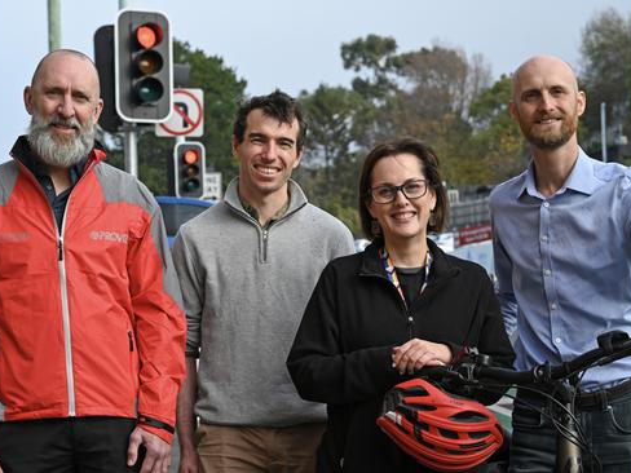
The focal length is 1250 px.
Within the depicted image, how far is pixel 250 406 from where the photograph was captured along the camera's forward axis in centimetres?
433

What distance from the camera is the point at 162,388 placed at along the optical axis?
3904mm

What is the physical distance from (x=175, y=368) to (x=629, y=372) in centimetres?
143

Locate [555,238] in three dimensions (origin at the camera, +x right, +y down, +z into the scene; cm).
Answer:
(77, 1, 402)

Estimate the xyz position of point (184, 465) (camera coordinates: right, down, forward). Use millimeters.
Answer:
(-464, 812, 4412)

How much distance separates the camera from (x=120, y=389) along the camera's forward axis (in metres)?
3.83

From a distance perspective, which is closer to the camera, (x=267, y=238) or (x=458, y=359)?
(x=458, y=359)

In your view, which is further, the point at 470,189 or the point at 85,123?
the point at 470,189

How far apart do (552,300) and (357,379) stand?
77 cm

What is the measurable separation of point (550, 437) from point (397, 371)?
21.2 inches

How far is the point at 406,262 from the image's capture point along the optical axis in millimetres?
3858

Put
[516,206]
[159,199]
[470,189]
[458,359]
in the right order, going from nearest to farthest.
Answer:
[458,359]
[516,206]
[159,199]
[470,189]

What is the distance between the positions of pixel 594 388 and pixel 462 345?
19.0 inches

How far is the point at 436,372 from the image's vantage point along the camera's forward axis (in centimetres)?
340

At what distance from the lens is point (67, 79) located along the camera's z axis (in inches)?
156

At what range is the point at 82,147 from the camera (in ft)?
13.0

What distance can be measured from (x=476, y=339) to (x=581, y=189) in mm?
620

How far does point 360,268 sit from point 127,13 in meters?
7.75

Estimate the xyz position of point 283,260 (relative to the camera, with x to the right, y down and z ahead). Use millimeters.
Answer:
(-111, 84, 4386)

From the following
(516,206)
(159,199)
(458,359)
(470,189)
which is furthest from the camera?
(470,189)

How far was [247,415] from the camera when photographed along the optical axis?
4.32 metres

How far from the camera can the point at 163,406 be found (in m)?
3.89

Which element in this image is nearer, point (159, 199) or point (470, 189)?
point (159, 199)
